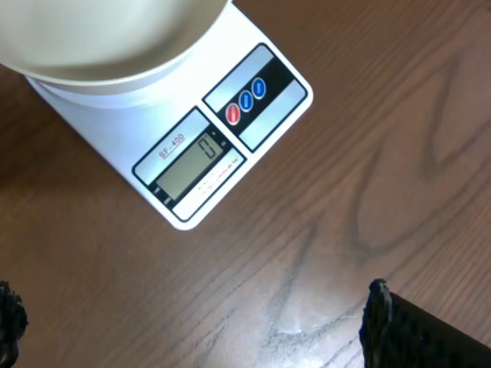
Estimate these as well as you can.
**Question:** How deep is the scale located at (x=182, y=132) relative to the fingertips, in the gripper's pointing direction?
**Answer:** 19.0 centimetres ahead.

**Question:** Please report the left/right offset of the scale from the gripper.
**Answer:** 1.0 centimetres left, approximately.

